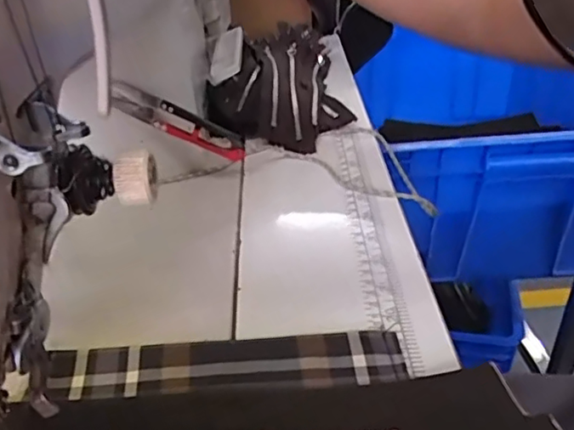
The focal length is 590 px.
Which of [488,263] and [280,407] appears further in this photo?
[488,263]

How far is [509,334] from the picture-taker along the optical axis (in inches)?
34.65

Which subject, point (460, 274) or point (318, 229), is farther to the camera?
point (460, 274)

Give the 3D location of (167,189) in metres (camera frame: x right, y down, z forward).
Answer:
(-0.094, -0.020, 0.459)

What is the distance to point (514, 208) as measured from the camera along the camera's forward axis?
2.276ft

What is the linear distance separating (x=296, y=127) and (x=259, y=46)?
159 millimetres

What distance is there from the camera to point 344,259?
14.61 inches

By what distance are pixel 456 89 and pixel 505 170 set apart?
47.5 centimetres

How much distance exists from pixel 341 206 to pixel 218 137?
0.110m

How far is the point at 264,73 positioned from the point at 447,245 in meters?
0.306

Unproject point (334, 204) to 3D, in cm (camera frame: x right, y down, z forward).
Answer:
(3.3, -0.7, 42.2)

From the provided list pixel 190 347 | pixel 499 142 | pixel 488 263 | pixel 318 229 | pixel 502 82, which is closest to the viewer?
pixel 190 347

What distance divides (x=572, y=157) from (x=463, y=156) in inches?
4.52

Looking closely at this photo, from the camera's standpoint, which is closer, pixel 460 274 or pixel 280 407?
pixel 280 407

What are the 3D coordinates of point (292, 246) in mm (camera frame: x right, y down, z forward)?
(3, 21, 385)

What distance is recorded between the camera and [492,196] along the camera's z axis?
67.9 centimetres

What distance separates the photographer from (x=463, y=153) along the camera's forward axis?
2.147ft

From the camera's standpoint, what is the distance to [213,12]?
0.532m

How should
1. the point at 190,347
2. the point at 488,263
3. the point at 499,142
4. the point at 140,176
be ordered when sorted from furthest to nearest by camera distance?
the point at 488,263 > the point at 499,142 > the point at 190,347 > the point at 140,176

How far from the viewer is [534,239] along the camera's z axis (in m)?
0.724

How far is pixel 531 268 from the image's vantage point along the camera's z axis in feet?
2.458

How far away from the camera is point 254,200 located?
1.447ft

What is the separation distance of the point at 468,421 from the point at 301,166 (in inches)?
10.49
